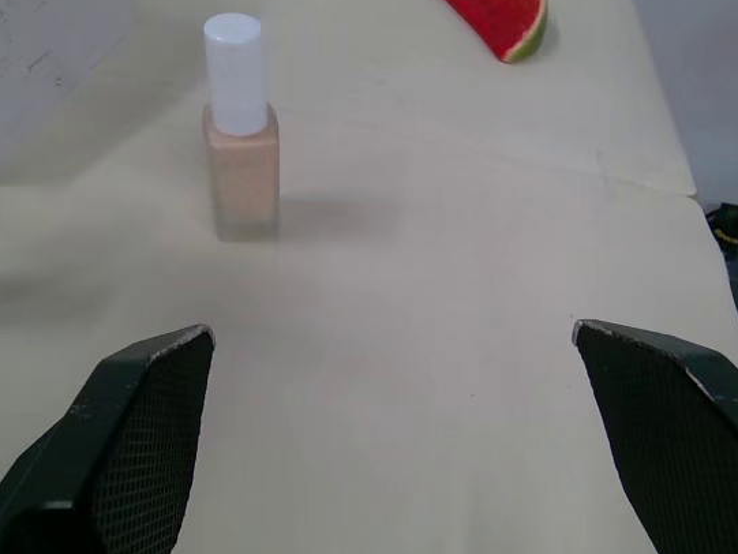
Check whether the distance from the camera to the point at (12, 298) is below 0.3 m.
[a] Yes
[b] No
[a]
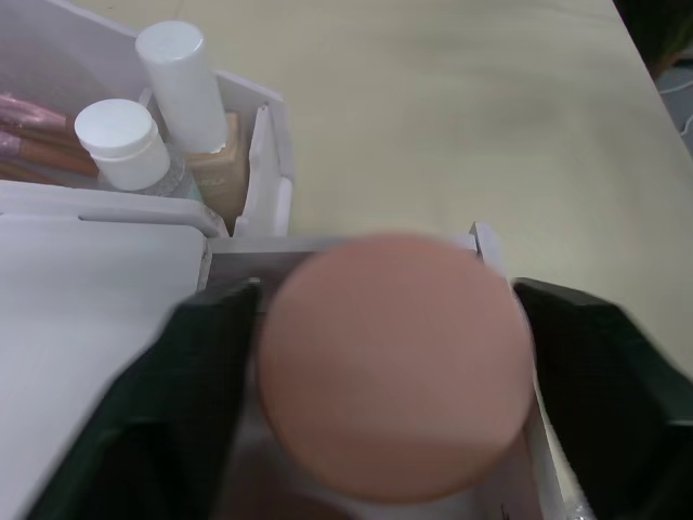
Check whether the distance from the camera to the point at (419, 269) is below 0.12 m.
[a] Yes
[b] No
[a]
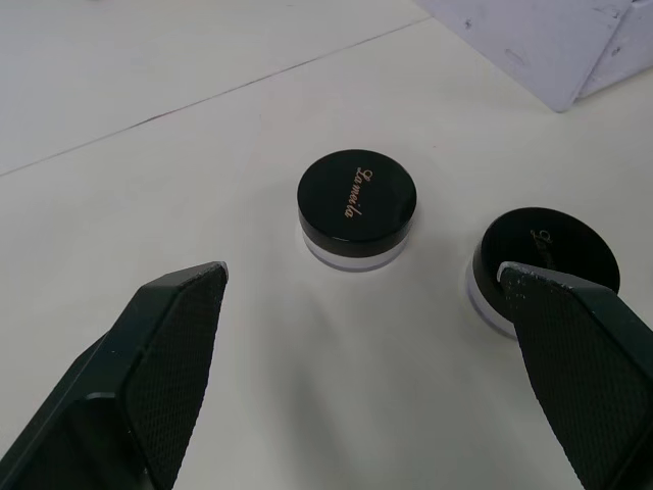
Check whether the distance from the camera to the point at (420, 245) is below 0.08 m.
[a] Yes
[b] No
[b]
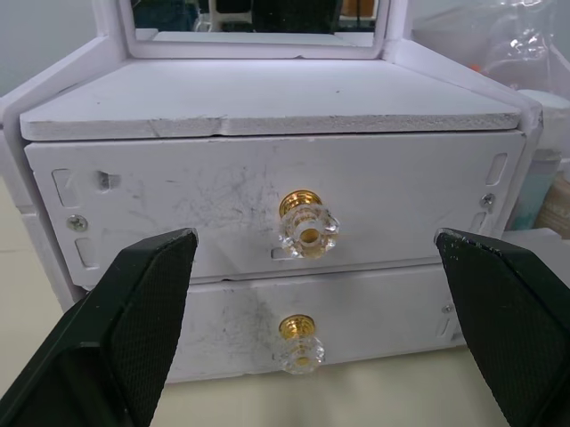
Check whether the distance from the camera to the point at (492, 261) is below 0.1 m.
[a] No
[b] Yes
[b]
